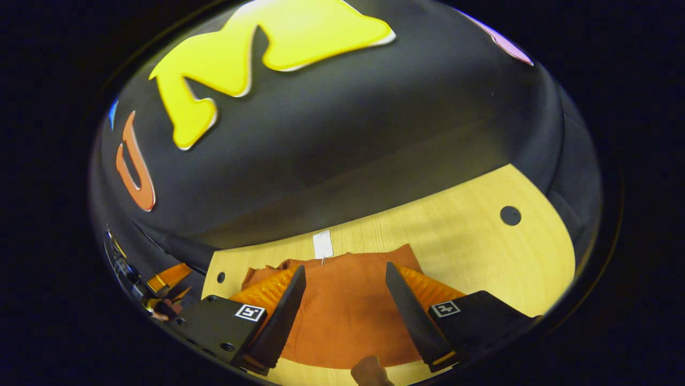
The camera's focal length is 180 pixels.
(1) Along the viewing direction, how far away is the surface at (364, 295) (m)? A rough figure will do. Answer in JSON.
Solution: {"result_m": 0.26}
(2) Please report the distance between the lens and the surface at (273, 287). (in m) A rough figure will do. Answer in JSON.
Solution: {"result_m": 0.10}
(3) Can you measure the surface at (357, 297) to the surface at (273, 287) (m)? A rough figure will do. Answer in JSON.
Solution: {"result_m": 0.22}
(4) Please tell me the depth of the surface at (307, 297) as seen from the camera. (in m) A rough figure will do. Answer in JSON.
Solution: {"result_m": 0.30}
